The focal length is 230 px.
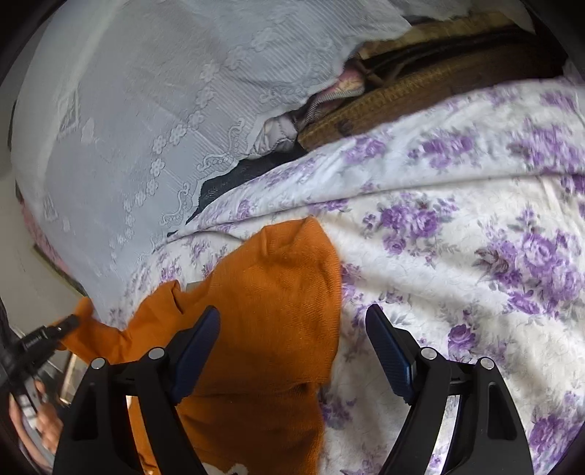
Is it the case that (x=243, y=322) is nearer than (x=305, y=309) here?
No

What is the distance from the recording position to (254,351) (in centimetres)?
14.3

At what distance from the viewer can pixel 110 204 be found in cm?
51.2

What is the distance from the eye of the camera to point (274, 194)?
0.232m

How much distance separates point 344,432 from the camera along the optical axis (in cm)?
8.6

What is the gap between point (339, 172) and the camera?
18.5 cm

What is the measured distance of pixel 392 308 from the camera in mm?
121

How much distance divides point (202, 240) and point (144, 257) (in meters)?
0.474

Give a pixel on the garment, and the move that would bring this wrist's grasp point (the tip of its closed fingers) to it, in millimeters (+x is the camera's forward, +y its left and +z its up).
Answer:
(263, 311), offset (34, 23, -10)

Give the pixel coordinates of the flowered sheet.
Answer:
[475, 238]

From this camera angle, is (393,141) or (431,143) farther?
(393,141)

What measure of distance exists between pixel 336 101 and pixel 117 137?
528 mm

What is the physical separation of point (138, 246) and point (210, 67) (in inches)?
23.42

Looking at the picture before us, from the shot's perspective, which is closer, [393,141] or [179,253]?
[393,141]

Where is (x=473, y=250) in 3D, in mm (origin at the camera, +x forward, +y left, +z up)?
(95, -99, -1)

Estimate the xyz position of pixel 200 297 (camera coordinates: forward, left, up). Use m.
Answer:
(0.225, 0.100, -0.053)

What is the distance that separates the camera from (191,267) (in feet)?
1.083

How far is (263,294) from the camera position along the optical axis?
6.81 inches

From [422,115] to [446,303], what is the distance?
0.541ft
